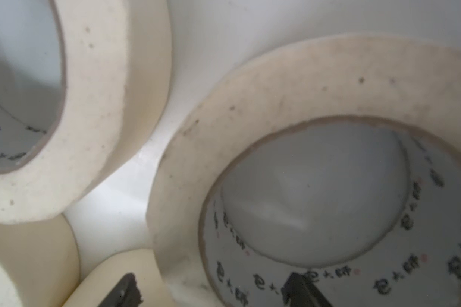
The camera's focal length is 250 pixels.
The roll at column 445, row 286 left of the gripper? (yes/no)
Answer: no
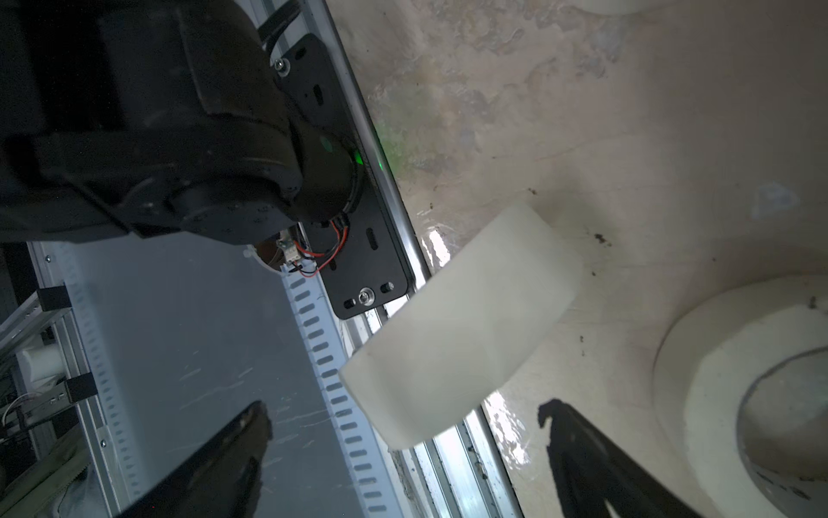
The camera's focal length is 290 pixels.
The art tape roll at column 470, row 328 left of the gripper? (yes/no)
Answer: no
